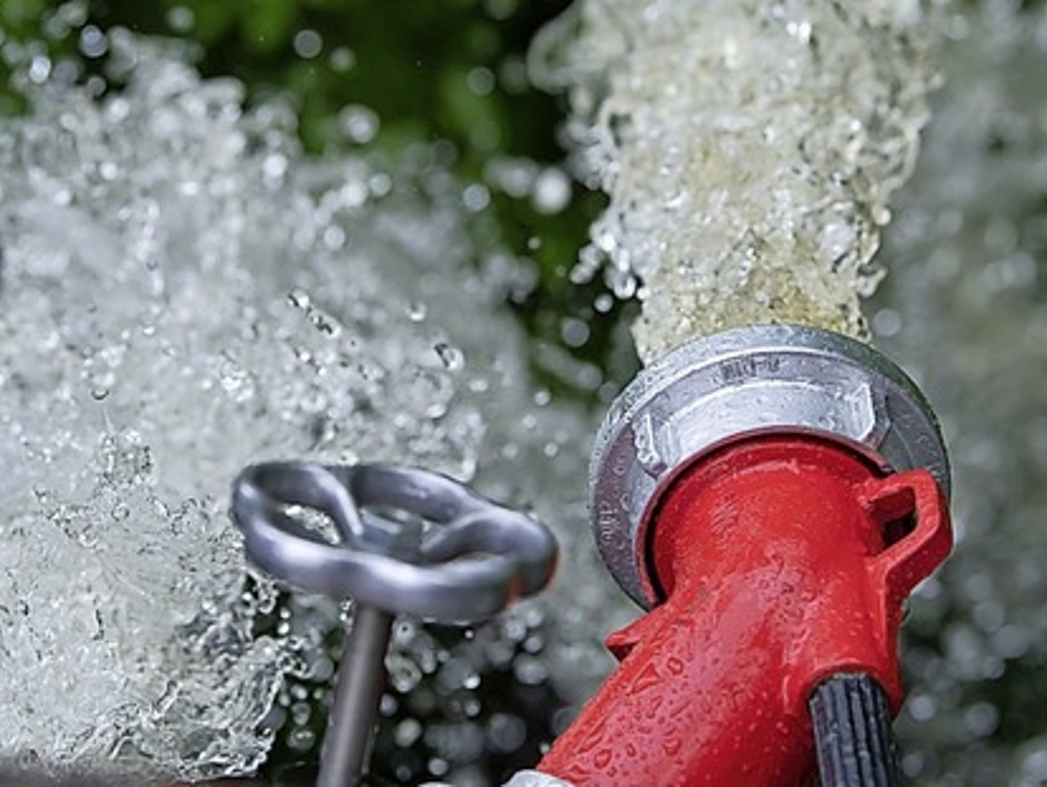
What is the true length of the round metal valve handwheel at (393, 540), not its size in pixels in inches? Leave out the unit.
4.4
